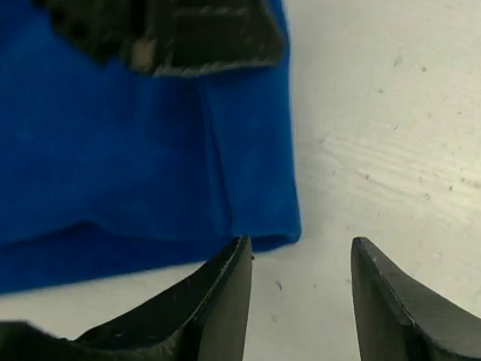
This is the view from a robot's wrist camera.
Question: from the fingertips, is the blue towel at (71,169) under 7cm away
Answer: no

